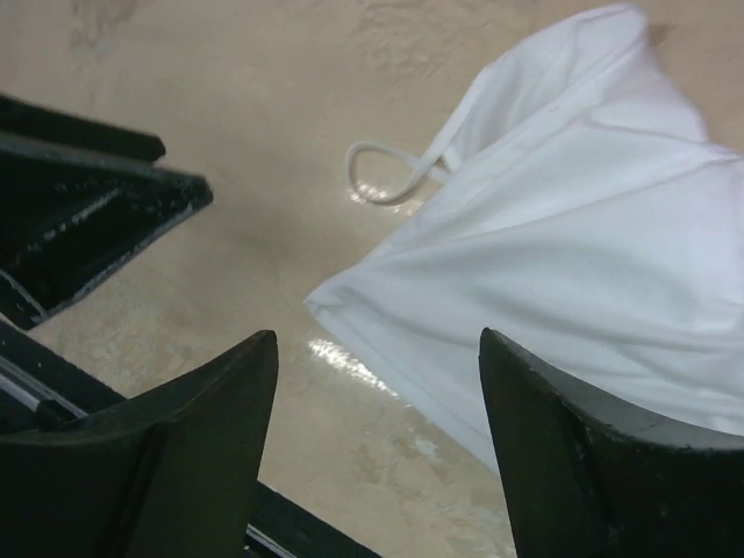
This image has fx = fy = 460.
The fabric @ 579,231 lies roughly 5 inches from the fingertips.
